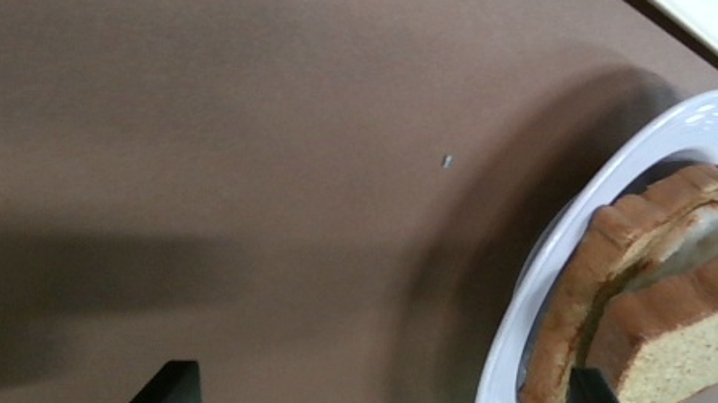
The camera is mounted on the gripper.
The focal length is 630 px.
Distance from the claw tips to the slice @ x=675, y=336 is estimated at 12.6 cm.
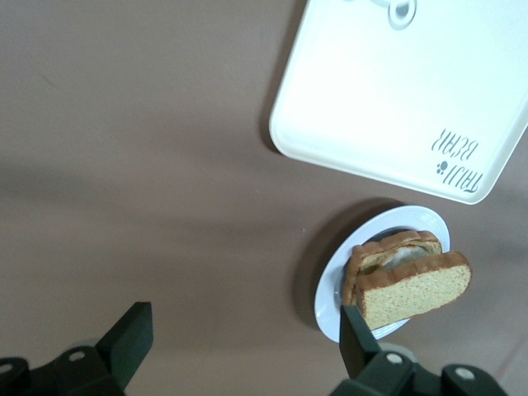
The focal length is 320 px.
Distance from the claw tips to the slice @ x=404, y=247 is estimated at 29.3 cm.
